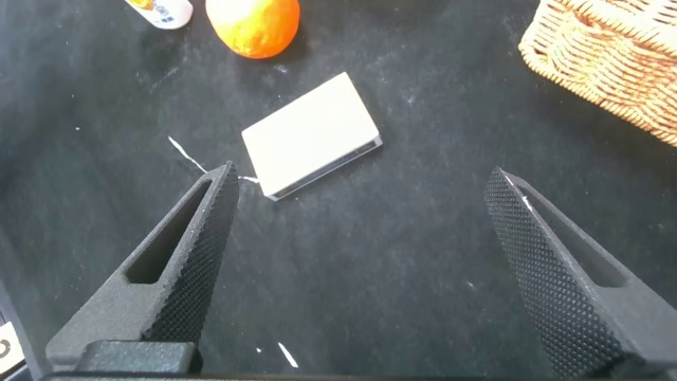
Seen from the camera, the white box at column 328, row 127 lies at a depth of 259mm.
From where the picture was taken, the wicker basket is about 184mm away.
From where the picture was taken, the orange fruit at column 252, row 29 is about 266mm away.
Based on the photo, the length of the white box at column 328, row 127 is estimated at 96mm.
